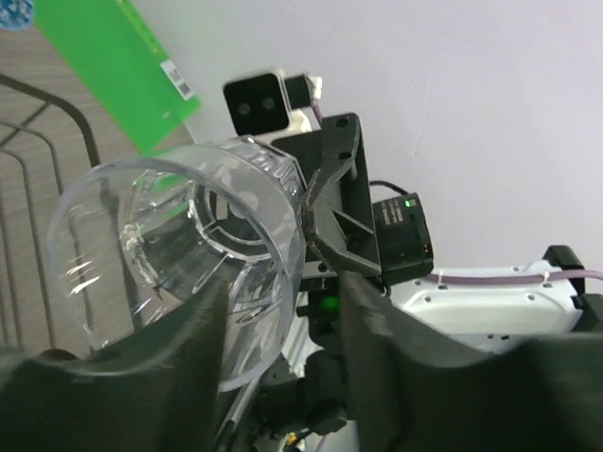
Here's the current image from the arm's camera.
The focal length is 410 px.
I want to know how far the surface at column 228, row 426 is from the camera.
a) 908mm
b) 474mm
Answer:
b
Find the depth of the surface at column 86, row 33.
a) 217mm
b) 347mm
c) 136mm
d) 554mm
Answer:
d
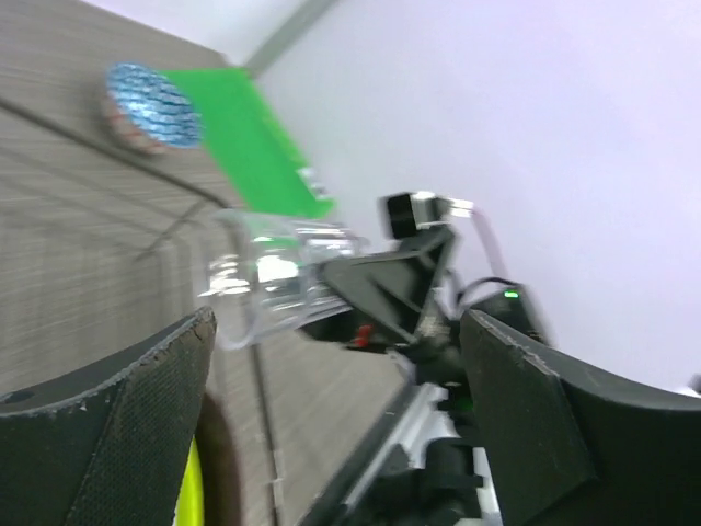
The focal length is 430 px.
I want to know how far the surface at column 194, row 153 is from the camera.
a) 349mm
b) 602mm
c) 1039mm
d) 202mm
Answer:
b
Find the depth of the surface at column 646, row 104.
a) 924mm
b) 614mm
c) 2088mm
d) 1389mm
Answer:
b
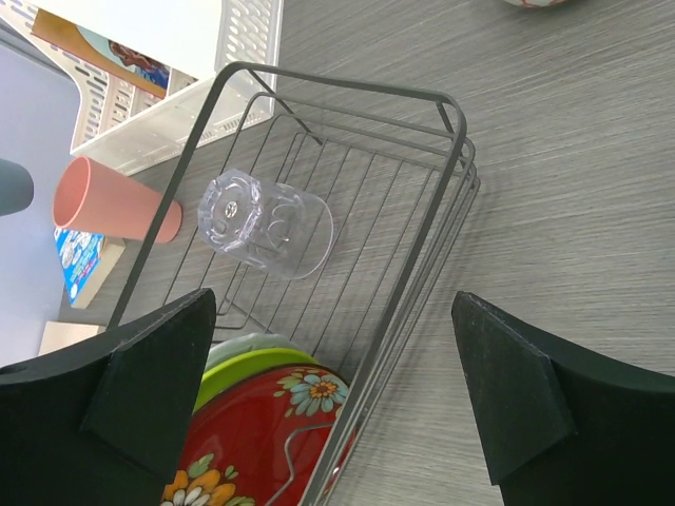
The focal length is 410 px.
I want to know how far the surface at column 100, row 221 is from the camera.
a) 460mm
b) 220mm
Answer:
a
Find the depth of the surface at column 120, row 354.
a) 165mm
b) 24mm
c) 86mm
d) 45mm
Answer:
c
